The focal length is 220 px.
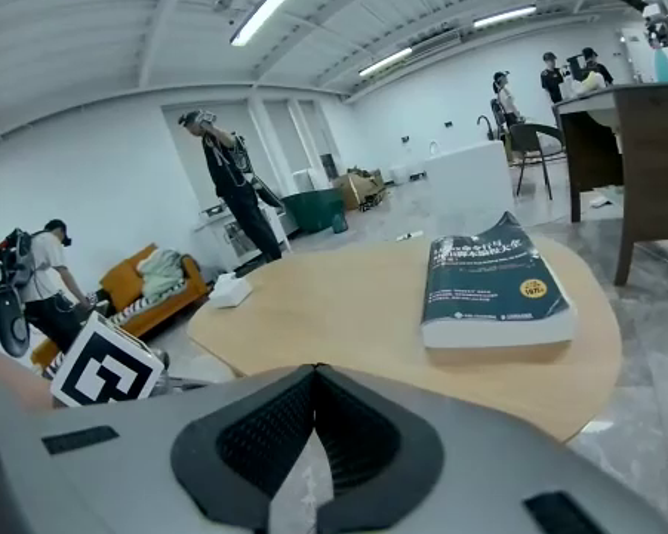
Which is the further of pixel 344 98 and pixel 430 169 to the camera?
pixel 344 98

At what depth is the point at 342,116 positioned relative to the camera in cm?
480.1

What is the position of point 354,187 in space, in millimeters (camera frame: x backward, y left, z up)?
(-3962, -390, 1455)

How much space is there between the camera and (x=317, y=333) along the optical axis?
38.9cm

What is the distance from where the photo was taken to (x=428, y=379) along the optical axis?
23.6 centimetres

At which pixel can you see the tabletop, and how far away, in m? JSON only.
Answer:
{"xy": [332, 298], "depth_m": 0.486}

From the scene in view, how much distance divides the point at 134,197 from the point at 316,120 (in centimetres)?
389.5

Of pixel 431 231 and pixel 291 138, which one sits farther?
pixel 291 138

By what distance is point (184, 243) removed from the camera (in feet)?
7.827

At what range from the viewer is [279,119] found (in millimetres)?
3650

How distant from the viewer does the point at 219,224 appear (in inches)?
87.45

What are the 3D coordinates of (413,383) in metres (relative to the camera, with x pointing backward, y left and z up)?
(-0.238, -0.092, -0.134)

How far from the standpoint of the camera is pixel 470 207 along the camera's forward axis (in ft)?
6.263

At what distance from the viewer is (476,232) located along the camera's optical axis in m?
1.508

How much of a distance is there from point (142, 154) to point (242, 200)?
66.37 inches

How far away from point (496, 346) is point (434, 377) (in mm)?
84

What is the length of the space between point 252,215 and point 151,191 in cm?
150.4

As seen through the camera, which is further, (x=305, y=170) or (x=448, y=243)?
(x=305, y=170)
